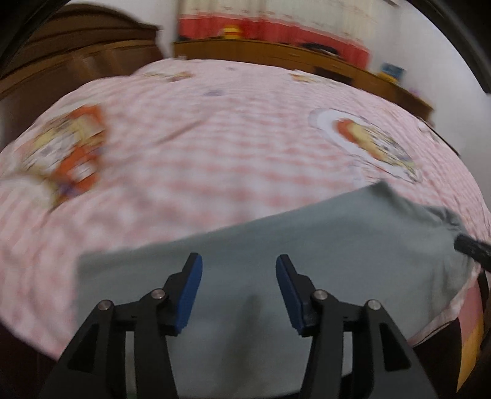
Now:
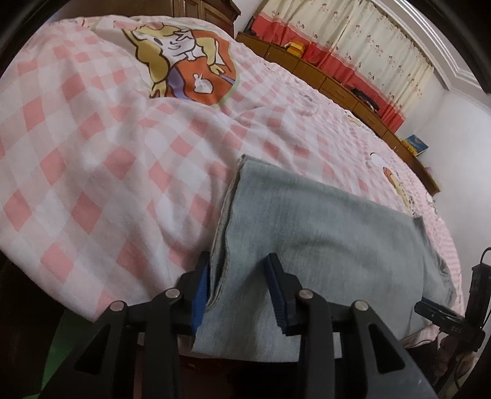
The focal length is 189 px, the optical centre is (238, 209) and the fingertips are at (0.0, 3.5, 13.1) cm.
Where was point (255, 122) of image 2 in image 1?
[114, 190]
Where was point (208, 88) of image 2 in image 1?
[87, 171]
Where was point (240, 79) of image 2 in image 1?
[111, 141]
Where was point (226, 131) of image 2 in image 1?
[79, 227]
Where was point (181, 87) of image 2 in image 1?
[69, 185]
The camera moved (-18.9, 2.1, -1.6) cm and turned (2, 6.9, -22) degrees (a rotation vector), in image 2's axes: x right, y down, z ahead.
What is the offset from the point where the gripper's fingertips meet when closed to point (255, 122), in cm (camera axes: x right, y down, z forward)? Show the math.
Same point in image 1: (114, 190)
Lens distortion: too large to triangulate
Depth by eye ≈ 20.8 cm
Right of the camera ≈ 2.0 cm
Down from the camera ≈ -10.5 cm
From the fingertips = (right, down, depth) − fingertips = (2.0, -10.5, 20.8) − (0.0, 3.5, 13.1) = (2.0, -14.0, 7.7) cm
Between the fingers? no
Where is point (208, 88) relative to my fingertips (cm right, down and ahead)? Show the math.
Same point in image 1: (87, 171)
Lens distortion: too large to triangulate
Depth by eye ≈ 22.2 cm
Right of the camera ≈ -4.1 cm
Down from the camera ≈ -17.0 cm
From the fingertips = (right, down, depth) − fingertips = (-4.1, -17.0, 22.2) − (0.0, 3.5, 13.1) = (-4.1, -20.5, 9.1) cm
Between the fingers? no
